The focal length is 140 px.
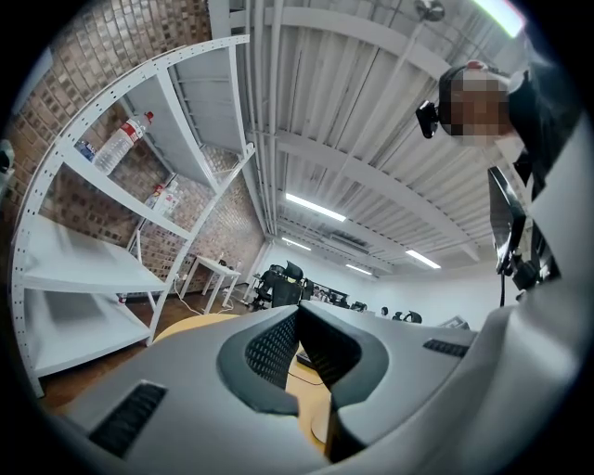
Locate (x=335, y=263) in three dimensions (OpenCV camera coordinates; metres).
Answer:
(1.162, 0.802, 4.265)

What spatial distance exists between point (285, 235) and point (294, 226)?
413 millimetres

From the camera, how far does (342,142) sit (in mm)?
1625

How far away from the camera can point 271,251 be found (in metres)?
4.316

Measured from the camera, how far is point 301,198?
223.5 centimetres

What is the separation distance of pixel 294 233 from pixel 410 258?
11.149 ft

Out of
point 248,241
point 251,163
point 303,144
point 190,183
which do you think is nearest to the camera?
point 190,183

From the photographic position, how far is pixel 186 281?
167.4 centimetres

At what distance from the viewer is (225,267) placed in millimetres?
2163

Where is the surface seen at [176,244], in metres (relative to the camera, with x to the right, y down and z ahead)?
(-1.432, 0.082, 1.344)

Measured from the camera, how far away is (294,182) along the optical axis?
8.976 ft

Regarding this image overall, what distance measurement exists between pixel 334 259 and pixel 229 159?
12.344 ft

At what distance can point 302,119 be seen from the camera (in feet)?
4.906

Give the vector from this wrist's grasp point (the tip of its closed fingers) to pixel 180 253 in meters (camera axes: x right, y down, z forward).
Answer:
(-0.829, 0.060, 0.693)

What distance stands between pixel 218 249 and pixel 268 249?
210.7 centimetres

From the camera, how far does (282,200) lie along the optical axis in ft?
10.975

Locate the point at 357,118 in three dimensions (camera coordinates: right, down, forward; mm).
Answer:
(685, -1380, 1253)

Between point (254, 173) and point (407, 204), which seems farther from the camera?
point (254, 173)

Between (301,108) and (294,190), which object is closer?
(301,108)

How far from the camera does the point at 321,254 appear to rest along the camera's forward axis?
4.286 m

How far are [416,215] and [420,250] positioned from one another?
4.972 feet

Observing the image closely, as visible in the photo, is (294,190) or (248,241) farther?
(248,241)

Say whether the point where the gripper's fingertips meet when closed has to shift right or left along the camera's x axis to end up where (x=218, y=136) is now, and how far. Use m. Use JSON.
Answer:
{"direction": "left", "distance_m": 0.670}

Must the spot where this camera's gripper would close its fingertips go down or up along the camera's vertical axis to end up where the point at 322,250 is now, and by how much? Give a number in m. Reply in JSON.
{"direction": "down", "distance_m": 0.338}

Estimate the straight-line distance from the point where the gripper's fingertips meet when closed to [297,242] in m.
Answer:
4.249

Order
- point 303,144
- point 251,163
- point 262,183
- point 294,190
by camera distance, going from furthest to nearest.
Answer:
point 294,190 → point 262,183 → point 251,163 → point 303,144

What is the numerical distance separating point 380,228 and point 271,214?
9.123ft
